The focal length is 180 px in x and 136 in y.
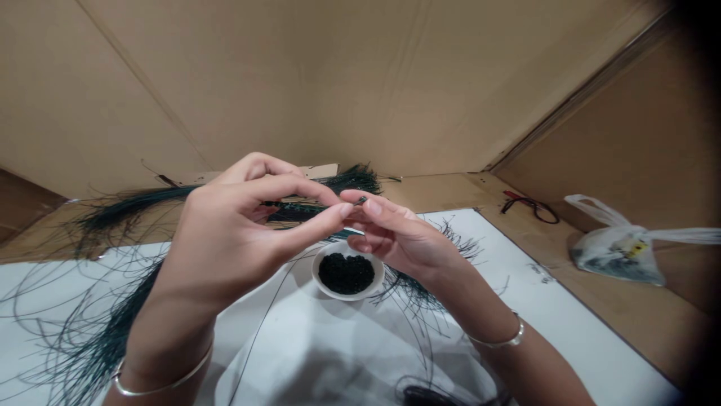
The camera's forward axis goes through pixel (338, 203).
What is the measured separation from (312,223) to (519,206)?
627mm

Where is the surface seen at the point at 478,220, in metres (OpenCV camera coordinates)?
(0.348, 0.057, 0.443)

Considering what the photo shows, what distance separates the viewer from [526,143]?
0.49 meters

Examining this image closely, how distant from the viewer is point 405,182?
0.53 metres

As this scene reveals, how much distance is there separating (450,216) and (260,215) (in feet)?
1.54

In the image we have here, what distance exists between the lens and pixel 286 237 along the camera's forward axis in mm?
97

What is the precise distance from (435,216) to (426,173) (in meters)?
0.20

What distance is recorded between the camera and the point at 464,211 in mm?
462

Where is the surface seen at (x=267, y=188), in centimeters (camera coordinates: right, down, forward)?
(-3.7, -1.0, 9.4)

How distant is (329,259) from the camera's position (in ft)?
1.06

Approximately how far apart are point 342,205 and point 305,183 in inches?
1.22

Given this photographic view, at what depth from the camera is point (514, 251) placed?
382mm

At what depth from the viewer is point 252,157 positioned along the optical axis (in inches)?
4.46

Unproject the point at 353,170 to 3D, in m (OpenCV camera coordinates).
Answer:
(0.040, -0.115, 0.476)

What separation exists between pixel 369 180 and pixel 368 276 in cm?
29.4

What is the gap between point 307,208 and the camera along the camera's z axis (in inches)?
4.66

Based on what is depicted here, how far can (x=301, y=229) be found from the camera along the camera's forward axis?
0.10 m

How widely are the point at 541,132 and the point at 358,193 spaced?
2.093 feet
